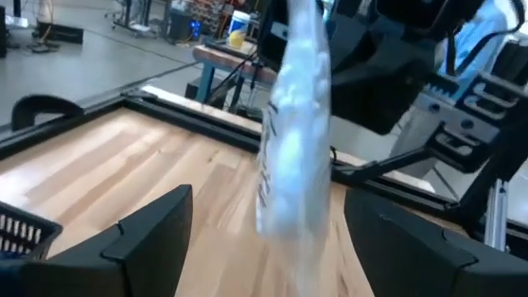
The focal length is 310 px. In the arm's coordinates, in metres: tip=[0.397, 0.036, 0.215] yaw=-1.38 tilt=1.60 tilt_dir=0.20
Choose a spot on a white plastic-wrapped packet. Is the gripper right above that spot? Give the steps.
White plastic-wrapped packet: pixel (292, 198)
Spot straight below the gripper: (269, 205)
Gap right in the picture ≈ 0.007 m
Gap up in the picture ≈ -0.002 m
Picture right, in the arm's axes = (cos(yaw), sin(yaw)) = (cos(-1.38), sin(-1.38)) = (0.190, -0.982)
Picture up, in the arm's axes = (-sin(yaw), cos(yaw)) = (0.982, 0.190)
Move = gap right × picture right + gap up × picture up = 0.007 × (0.190, -0.982) + (-0.002) × (0.982, 0.190) = (-0.001, -0.007) m
Target = tip + move = (0.397, 0.036) + (-0.001, -0.007) = (0.396, 0.029) m
Distance to move = √((-0.001)² + (-0.007)²) = 0.007 m
Lined up (within 0.02 m)? 0.007 < 0.02, so yes
